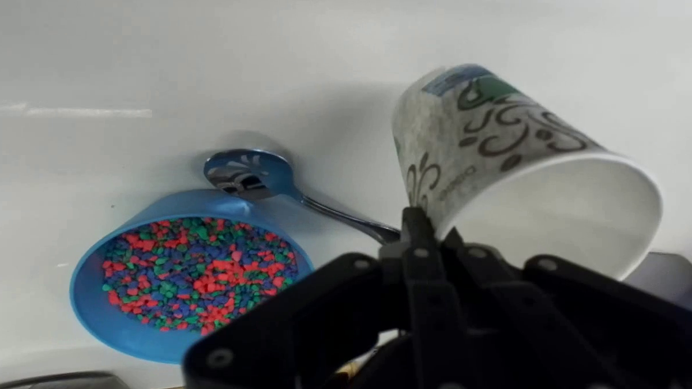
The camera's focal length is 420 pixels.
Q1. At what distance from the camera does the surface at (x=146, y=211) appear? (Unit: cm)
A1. 30.3 cm

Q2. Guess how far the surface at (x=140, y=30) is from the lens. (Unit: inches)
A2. 10.2 in

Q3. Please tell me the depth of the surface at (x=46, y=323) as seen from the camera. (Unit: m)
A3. 0.392 m

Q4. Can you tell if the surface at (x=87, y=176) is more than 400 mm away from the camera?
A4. No

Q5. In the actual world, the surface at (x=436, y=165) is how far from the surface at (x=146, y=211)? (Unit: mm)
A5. 230 mm

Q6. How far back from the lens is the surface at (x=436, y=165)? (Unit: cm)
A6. 15.7 cm

